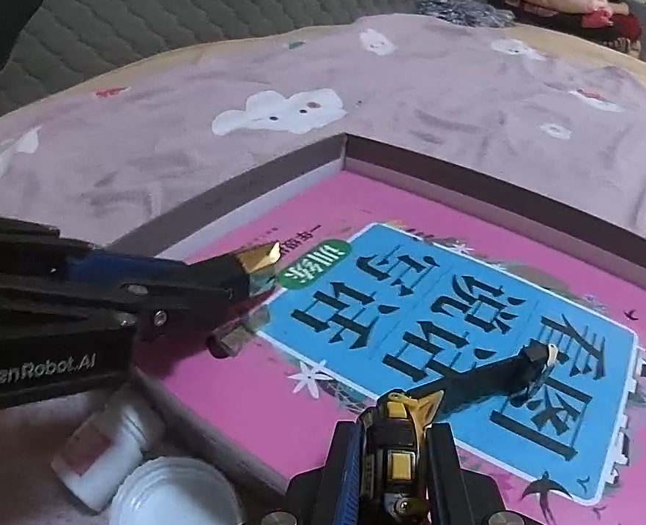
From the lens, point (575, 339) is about 7.5 inches away.
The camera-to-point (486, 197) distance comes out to 10.8 inches.
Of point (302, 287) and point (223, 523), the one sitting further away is point (302, 287).
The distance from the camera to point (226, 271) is 7.7 inches.
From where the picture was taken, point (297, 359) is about 7.3 inches away.
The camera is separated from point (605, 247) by 9.2 inches.
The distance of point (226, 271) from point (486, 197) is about 6.8 inches.
